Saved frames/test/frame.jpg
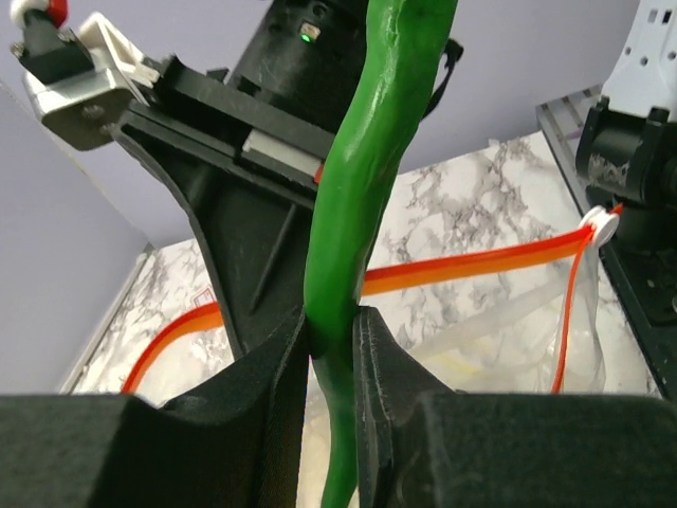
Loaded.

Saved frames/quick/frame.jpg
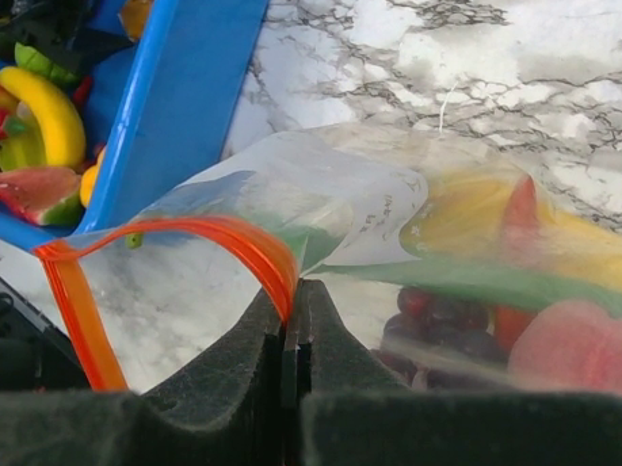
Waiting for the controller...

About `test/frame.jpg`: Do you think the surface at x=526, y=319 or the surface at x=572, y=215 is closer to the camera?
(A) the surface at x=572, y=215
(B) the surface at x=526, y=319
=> B
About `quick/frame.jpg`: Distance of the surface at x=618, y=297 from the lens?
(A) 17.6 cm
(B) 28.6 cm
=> B
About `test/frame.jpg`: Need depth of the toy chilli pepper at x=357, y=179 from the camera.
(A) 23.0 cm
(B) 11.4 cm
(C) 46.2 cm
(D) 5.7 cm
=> B
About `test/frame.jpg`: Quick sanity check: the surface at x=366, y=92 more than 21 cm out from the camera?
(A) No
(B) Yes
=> A
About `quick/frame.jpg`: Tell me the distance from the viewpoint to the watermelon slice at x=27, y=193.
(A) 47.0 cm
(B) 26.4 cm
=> A
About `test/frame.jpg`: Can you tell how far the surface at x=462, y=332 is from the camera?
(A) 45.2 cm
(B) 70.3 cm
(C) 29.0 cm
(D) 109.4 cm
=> A
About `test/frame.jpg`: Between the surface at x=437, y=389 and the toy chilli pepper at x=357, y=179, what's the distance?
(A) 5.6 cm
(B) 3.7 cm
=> A
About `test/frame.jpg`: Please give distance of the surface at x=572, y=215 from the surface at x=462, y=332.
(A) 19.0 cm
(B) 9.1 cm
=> A
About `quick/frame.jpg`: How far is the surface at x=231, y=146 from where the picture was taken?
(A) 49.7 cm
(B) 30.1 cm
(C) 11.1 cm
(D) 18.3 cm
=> A
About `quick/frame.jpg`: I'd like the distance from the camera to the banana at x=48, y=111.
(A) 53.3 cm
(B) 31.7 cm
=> A
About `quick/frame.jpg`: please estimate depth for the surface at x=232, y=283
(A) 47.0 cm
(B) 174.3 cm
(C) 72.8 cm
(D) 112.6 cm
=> A
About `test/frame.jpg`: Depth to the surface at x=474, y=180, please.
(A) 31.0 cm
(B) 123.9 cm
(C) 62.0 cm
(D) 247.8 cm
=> C
